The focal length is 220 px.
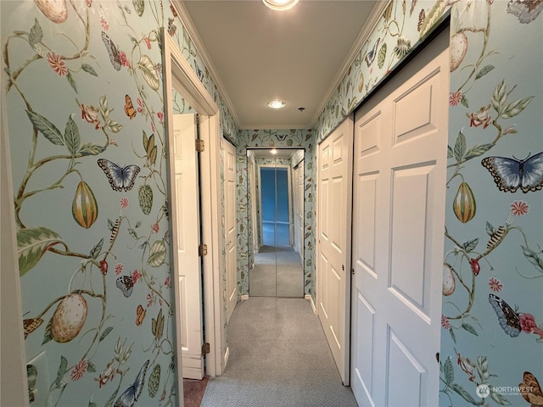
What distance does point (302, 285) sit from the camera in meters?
3.13

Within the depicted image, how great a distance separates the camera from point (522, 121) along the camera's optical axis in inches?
18.3

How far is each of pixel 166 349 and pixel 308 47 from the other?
168 cm

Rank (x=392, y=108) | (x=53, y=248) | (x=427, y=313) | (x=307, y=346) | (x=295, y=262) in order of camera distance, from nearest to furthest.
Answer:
(x=53, y=248) → (x=427, y=313) → (x=392, y=108) → (x=307, y=346) → (x=295, y=262)

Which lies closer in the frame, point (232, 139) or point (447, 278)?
point (447, 278)

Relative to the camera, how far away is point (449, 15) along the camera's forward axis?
2.15 ft

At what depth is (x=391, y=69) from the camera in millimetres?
961

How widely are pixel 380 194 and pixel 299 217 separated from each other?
6.64 feet

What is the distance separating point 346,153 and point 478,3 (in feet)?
3.43

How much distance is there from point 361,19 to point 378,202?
3.01 ft

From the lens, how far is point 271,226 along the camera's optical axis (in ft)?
10.5

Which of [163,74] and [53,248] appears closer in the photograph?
[53,248]

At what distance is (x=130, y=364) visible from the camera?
0.66m

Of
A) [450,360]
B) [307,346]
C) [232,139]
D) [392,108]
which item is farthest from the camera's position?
[232,139]

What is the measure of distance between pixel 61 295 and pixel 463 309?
99 cm

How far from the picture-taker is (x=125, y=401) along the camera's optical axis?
643 mm

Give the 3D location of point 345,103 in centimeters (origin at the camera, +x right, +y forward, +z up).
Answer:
(53, 155, 72)

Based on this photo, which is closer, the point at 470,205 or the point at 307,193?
the point at 470,205

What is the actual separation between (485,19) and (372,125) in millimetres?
730

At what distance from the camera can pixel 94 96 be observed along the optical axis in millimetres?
536

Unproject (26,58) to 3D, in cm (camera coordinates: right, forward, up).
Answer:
(-44, 39, 26)

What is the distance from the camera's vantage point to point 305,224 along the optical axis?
295 cm

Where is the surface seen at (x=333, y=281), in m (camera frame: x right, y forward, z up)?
(0.57, 1.97, -0.70)
